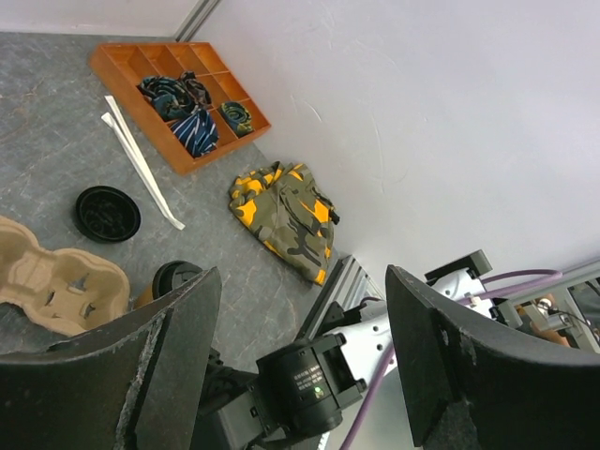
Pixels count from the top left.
Operator: Is the spot at pixel column 402, row 258 nearer the camera than the spot at pixel column 181, row 317 is?
Options: No | Yes
Robot: No
Operator: Is the spot at pixel column 333, row 48 nearer the camera than the spot at pixel column 206, row 114 is?
Options: Yes | No
Robot: No
Operator: Is the spot at pixel column 261, row 347 nearer the camera than the spot at pixel column 423, row 40 is?
Options: Yes | No
Robot: Yes
Operator: How far is the spot at pixel column 443, row 22 from where the picture was taken?
Options: 13.2 inches | 29.2 inches | 19.7 inches | 43.5 inches
Robot: 29.2 inches
